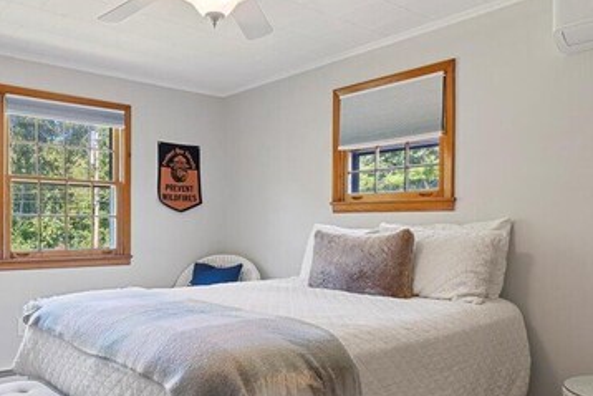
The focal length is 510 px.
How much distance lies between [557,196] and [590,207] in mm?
153

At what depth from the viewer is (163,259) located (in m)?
4.23

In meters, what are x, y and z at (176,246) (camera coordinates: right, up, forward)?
(-1.06, -0.42, 4.34)

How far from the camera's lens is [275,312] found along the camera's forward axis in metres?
2.18

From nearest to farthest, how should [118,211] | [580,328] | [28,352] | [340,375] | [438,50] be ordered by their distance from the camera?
1. [340,375]
2. [28,352]
3. [580,328]
4. [438,50]
5. [118,211]

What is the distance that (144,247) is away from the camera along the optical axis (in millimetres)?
4108

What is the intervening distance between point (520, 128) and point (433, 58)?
695 millimetres

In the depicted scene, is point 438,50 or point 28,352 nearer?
point 28,352

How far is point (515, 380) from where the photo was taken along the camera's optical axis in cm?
261

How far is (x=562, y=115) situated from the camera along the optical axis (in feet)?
9.44

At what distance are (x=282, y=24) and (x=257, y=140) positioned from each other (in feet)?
4.67

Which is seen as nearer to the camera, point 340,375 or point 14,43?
point 340,375

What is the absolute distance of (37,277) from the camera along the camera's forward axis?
3.44 metres

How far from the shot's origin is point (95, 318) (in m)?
1.89

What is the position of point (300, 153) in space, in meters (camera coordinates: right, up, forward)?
(0.01, 0.34, 4.08)

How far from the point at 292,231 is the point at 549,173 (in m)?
1.81

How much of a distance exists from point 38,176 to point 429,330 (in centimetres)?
290

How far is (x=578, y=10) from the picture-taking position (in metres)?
2.61

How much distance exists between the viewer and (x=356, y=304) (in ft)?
8.19

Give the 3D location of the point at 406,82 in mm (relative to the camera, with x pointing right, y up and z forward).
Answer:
(668, 726, 3477)

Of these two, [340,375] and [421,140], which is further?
[421,140]

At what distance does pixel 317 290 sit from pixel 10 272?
7.07 ft

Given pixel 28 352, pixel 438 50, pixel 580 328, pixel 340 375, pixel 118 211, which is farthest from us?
pixel 118 211
